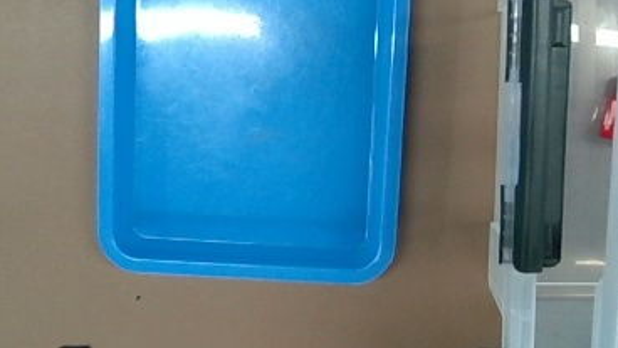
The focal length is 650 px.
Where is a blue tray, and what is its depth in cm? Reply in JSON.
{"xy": [256, 9], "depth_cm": 57.9}
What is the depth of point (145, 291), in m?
0.610
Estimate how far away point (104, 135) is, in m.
0.570
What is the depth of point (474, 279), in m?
0.608
